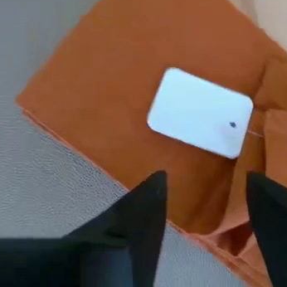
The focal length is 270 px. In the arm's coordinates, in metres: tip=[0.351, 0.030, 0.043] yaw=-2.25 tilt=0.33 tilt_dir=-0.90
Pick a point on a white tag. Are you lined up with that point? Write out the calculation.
White tag: at (199, 113)
Spot straight below the gripper: (198, 167)
Offset right in the picture ≈ 0.000 m
Offset up in the picture ≈ 0.029 m
Picture right, in the arm's axes = (cos(yaw), sin(yaw)) = (cos(-2.25), sin(-2.25)) = (-0.628, -0.778)
Picture up, in the arm's axes = (-sin(yaw), cos(yaw)) = (0.778, -0.628)
Move = offset right × picture right + offset up × picture up = 0.000 × (-0.628, -0.778) + 0.029 × (0.778, -0.628) = (0.023, -0.018) m
New position = tip + move = (0.351, 0.030) + (0.023, -0.018) = (0.374, 0.012) m
Distance to move = √(0.023² + (-0.018)²) = 0.029 m
Lined up (within 0.02 m)? 0.029 ≥ 0.02, so no
